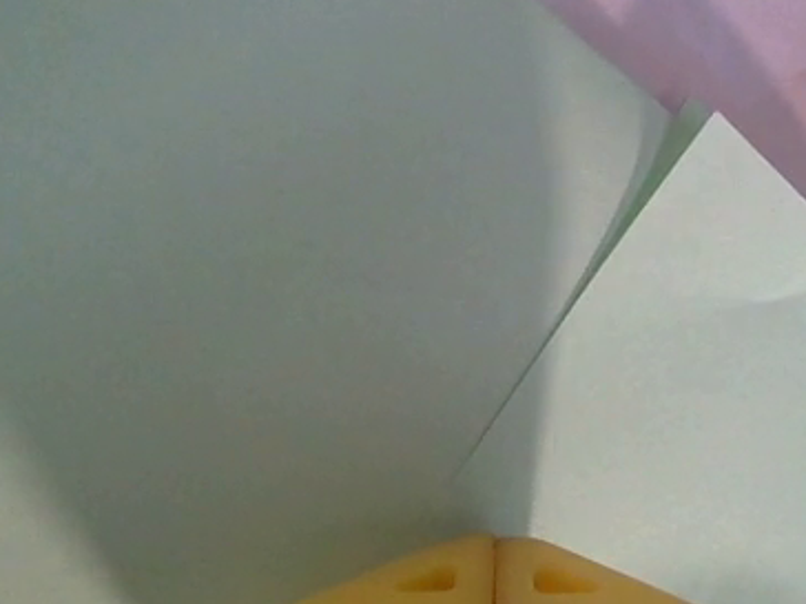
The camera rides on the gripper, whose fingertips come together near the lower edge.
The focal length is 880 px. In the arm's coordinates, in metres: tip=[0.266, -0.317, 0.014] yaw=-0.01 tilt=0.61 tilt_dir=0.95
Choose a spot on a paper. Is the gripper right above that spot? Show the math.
Paper: at (762, 441)
Where the gripper would land: (488, 580)
Offset right in the image: about 0.036 m
Offset up in the image: about 0.013 m
Image right, in the arm's axes = (cos(yaw), sin(yaw)) = (cos(-0.01), sin(-0.01)) = (1.000, -0.010)
Image up, in the arm's axes = (-sin(yaw), cos(yaw)) = (0.010, 1.000)
Move = offset right * image right + offset up * image up = 0.036 * (1.000, -0.010) + 0.013 * (0.010, 1.000) = (0.036, 0.013) m
New position = tip + move = (0.266, -0.317) + (0.036, 0.013) = (0.302, -0.304) m
Length of the move = sqrt(0.036^2 + 0.013^2) = 0.038 m
Lined up (within 0.02 m)? 0.038 >= 0.02, so no
